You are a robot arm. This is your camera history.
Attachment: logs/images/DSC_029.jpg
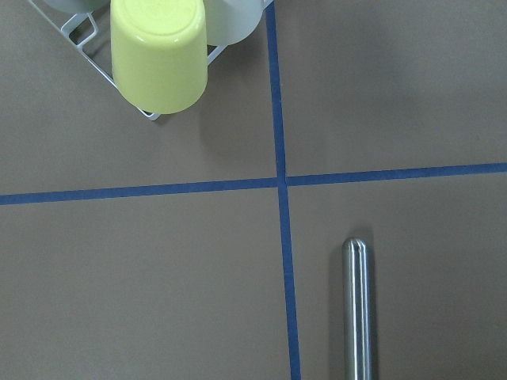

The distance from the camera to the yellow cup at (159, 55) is 23.2 centimetres.
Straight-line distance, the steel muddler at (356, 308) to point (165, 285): 18.9 centimetres.
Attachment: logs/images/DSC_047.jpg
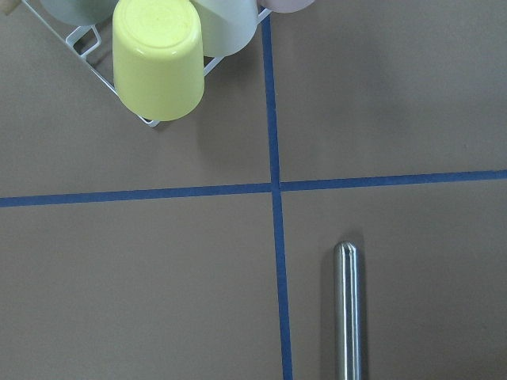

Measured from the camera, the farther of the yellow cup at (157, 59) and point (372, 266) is point (372, 266).
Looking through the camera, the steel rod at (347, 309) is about 36.8 centimetres away.
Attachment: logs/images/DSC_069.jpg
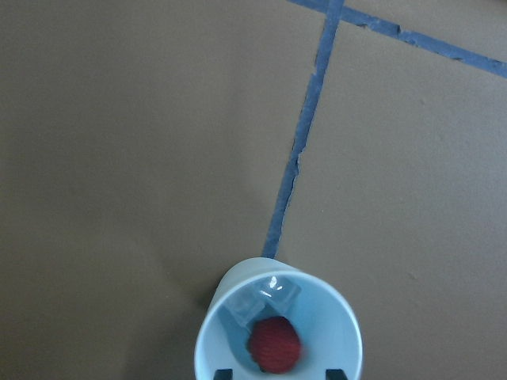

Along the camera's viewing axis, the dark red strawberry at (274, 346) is 22.5 centimetres out.
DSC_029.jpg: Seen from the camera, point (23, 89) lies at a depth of 38.1 centimetres.
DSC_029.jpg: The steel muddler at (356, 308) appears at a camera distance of 35.7 centimetres.
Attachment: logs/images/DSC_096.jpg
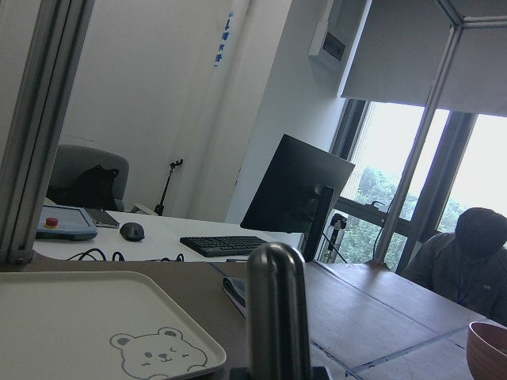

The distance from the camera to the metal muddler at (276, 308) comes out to 12.4 centimetres.
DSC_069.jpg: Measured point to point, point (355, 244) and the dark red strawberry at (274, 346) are 8.9 centimetres apart.
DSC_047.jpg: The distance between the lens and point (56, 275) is 38.3 centimetres.
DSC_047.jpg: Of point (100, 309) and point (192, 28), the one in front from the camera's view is point (192, 28).
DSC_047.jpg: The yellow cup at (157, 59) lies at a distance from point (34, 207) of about 24.5 centimetres.
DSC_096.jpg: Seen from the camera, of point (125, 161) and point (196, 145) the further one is point (196, 145).
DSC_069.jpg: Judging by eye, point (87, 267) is 23.3 centimetres from the camera.
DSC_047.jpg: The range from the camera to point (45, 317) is 38.0 centimetres.
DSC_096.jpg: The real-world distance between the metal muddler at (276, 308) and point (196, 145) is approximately 268.7 centimetres.
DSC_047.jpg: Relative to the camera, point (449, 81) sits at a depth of 39.8 centimetres.
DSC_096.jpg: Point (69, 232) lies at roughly 99.2 centimetres from the camera.
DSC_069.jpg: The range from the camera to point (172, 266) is 24.1 centimetres.
